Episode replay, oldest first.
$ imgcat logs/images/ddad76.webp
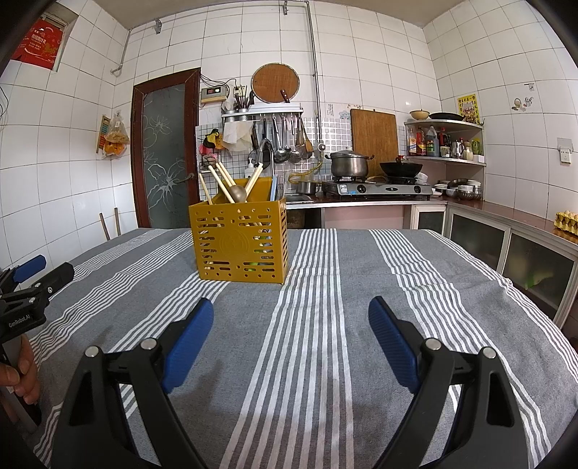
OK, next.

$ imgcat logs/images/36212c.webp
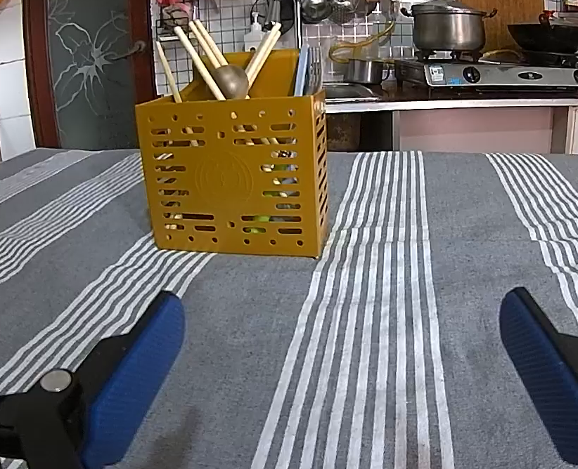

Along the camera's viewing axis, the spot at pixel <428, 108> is 106.8 cm out.
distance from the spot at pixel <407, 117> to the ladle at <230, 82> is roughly 87.5 cm
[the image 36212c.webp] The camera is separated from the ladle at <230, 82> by 34.2 cm.
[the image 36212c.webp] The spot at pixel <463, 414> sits 18.7 cm from the camera.
